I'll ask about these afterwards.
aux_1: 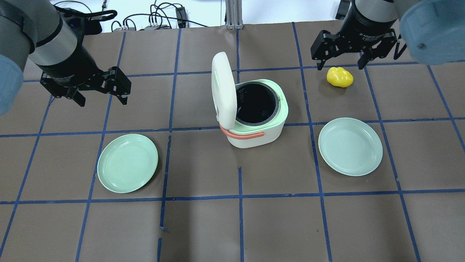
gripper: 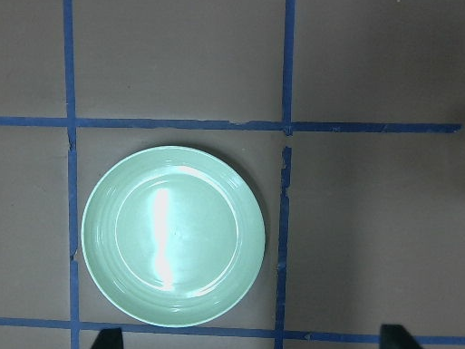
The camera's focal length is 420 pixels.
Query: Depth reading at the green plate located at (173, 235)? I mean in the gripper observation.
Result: Roughly 0.479 m.
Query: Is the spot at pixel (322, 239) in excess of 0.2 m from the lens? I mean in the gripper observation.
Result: Yes.
